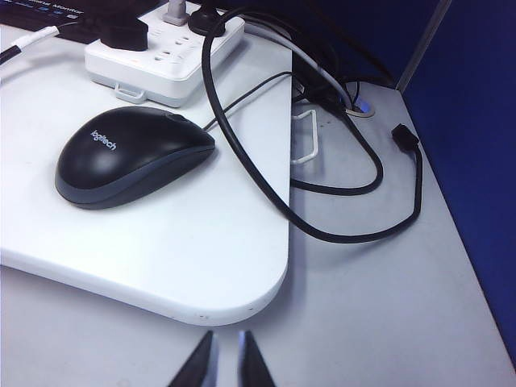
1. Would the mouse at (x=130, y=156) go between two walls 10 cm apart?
Yes
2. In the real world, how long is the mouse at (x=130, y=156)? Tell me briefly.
About 9.5 cm, I think.
